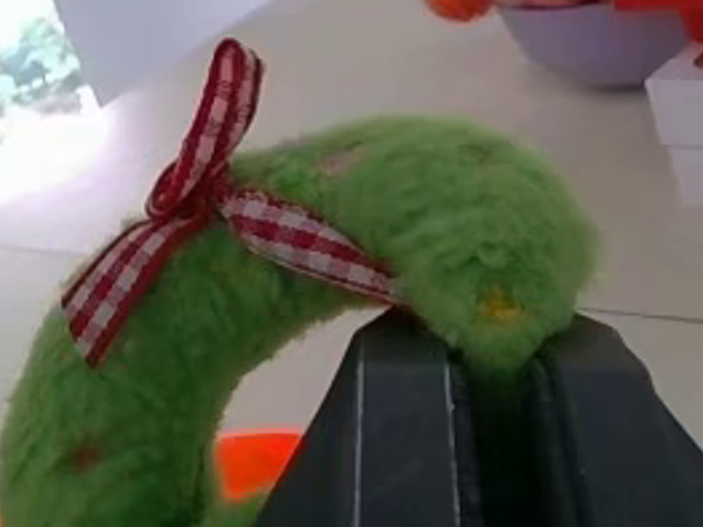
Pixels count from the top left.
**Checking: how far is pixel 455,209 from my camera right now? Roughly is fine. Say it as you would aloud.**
eighty-nine millimetres

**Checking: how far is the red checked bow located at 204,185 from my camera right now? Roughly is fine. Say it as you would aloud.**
one hundred five millimetres

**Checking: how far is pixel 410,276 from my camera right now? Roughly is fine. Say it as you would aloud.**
eighty-eight millimetres

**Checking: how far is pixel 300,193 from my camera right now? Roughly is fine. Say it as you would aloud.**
ninety-nine millimetres

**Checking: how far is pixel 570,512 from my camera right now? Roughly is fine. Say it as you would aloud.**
sixty-six millimetres

